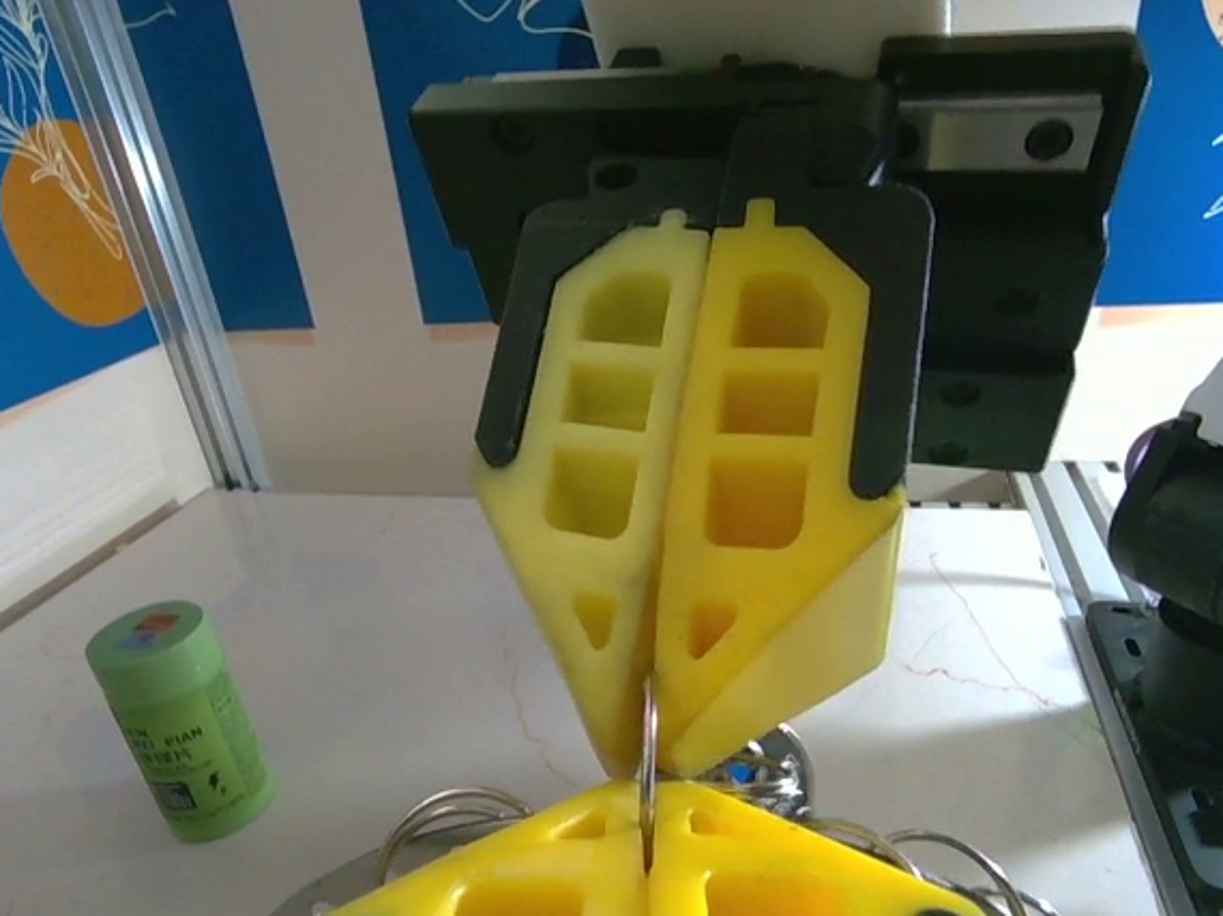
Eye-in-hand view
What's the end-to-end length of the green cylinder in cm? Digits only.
11.4

